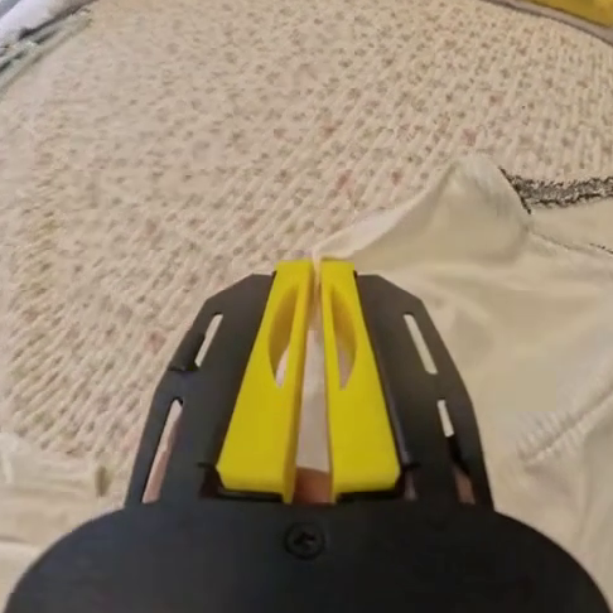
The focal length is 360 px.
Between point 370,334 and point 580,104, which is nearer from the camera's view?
point 370,334

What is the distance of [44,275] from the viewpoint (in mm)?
345

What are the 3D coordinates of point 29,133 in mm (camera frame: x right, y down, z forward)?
(-481, -279, 457)

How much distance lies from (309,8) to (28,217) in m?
0.519

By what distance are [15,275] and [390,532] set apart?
1.577ft

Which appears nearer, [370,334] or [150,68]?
[370,334]

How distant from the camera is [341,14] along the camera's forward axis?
16.44 inches

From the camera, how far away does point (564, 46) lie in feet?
1.115

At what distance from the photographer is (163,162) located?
362 mm

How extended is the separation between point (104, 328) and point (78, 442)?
108mm

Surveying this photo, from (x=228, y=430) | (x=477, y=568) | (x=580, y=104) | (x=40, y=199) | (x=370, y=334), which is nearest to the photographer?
(x=477, y=568)

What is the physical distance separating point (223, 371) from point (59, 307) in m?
0.343

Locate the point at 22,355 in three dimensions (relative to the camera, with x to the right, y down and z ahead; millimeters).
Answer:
(-301, 60, 311)

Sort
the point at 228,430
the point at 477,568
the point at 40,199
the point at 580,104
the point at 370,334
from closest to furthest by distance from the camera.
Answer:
the point at 477,568
the point at 228,430
the point at 370,334
the point at 580,104
the point at 40,199

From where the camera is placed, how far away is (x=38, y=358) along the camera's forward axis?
30.9 cm

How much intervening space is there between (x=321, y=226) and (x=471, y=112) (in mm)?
212

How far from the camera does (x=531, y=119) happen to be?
306 mm

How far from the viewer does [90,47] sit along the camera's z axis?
52.5 cm

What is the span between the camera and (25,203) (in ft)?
1.289

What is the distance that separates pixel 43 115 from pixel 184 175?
15.72 inches

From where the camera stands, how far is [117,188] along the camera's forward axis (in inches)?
14.30

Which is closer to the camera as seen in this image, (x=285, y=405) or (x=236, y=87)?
(x=285, y=405)

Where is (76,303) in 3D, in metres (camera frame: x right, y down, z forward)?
(-0.237, 0.002, 0.326)
